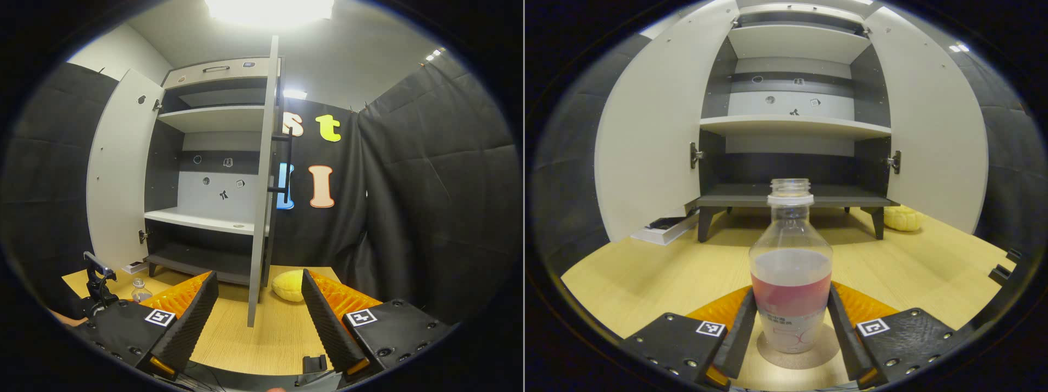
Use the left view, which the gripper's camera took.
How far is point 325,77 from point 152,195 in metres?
2.318

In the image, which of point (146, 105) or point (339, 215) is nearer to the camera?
point (146, 105)

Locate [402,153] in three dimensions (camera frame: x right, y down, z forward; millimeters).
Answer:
(789, -273, 712)

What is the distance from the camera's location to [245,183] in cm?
86.1

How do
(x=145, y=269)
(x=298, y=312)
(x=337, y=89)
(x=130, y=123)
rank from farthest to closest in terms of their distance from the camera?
1. (x=337, y=89)
2. (x=145, y=269)
3. (x=298, y=312)
4. (x=130, y=123)

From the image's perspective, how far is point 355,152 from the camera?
110.5 cm

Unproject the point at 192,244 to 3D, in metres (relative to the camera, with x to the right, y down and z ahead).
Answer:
(-0.357, 0.282, 0.830)

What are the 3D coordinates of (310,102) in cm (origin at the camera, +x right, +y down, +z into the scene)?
(38.6, -84.0, 114.9)

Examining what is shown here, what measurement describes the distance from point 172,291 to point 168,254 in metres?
0.717

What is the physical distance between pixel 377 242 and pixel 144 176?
132.1 cm

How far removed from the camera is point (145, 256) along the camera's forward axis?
23.07 inches

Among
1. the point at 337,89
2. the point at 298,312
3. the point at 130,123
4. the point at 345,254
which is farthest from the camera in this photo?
the point at 337,89

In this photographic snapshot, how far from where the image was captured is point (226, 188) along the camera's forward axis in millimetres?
867

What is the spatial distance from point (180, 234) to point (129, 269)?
0.363 metres

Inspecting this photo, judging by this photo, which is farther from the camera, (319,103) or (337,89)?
(337,89)

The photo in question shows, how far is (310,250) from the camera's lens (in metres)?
1.089

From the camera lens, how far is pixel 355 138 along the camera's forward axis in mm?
1115

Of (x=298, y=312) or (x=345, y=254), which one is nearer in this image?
(x=298, y=312)

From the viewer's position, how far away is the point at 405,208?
0.702 metres

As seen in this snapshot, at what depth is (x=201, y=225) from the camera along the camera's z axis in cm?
60.3

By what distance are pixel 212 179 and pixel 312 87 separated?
182.1 cm

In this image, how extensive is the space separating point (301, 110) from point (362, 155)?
22.85 inches

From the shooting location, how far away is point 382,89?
55.69 inches
